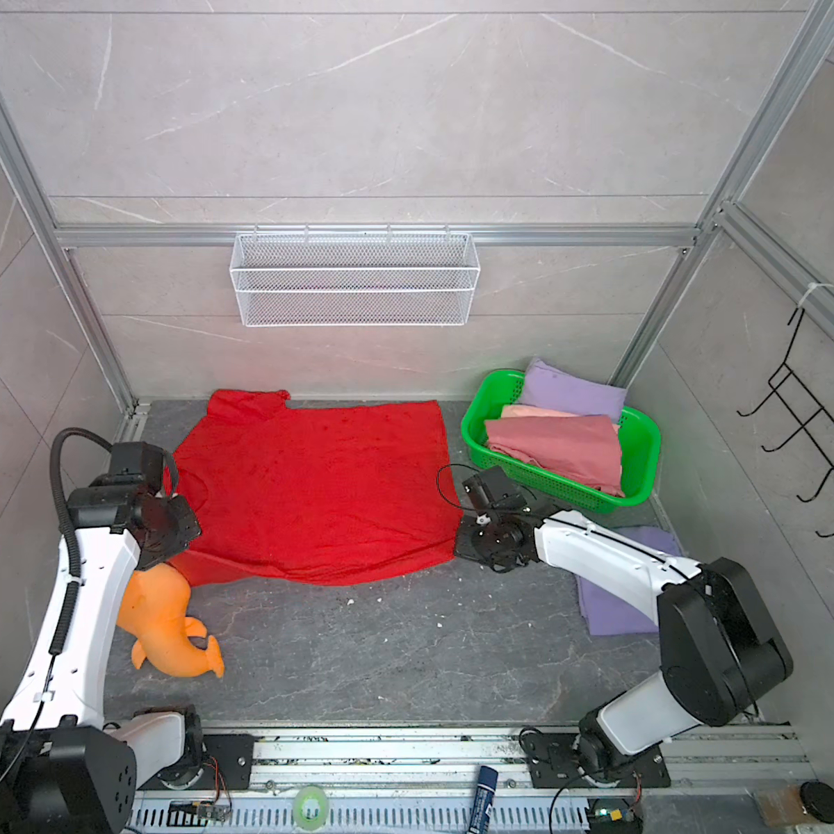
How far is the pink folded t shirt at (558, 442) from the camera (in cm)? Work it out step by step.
Edges: (553, 476), (564, 408)
Physical span ≈ 14.9 cm
Span in pixels = √((564 - 553)² + (476 - 408)²) = 69 px
Focal length ≈ 510 px
Depth = focal length × physical span / span in pixels = 510 × 14.9 / 69 = 110.1 cm
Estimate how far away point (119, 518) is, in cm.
51.1
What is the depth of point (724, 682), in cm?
44.2
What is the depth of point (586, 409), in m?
1.085
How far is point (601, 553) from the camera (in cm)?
55.6
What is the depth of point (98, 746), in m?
0.395
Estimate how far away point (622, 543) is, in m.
0.558
